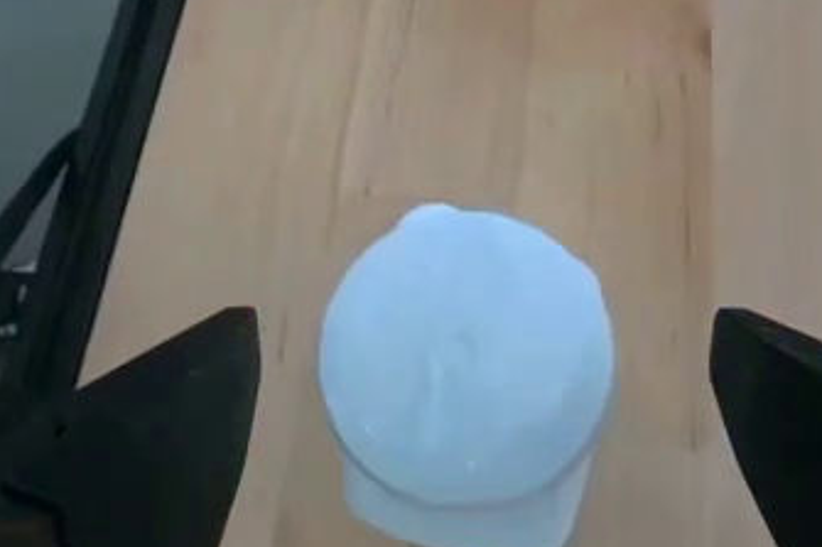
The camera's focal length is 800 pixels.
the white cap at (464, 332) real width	38 mm
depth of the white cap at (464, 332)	105 mm
